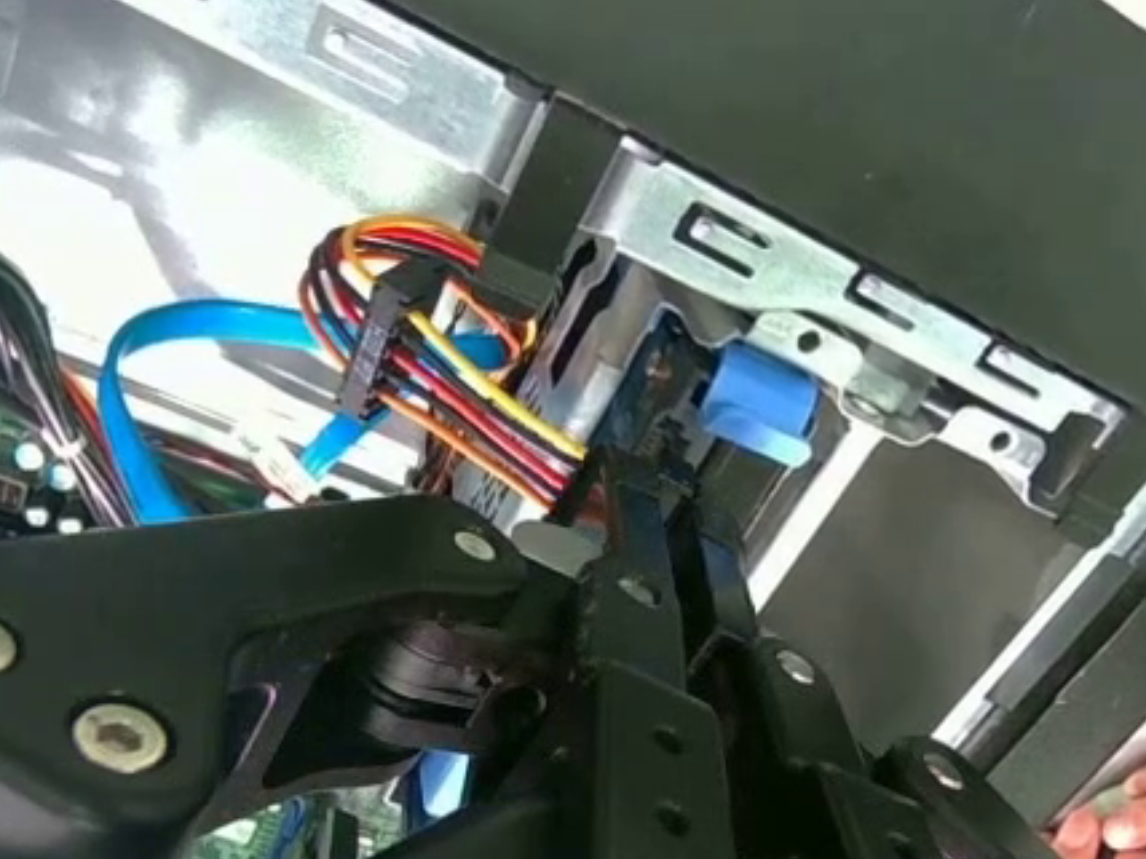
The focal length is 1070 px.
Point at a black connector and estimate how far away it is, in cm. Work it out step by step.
Location: (413, 284)
Edge pixels: (347, 409), (423, 258)
Size in the image = sqrt((423 - 347)^2 + (409 - 258)^2) = 169 px
Physical size: about 2.5 cm
Distance = focal length * physical size / size in the image = 1070 * 2.5 / 169 = 15.8 cm
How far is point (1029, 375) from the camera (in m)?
0.14
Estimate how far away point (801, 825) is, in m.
0.10
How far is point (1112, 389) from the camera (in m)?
0.14
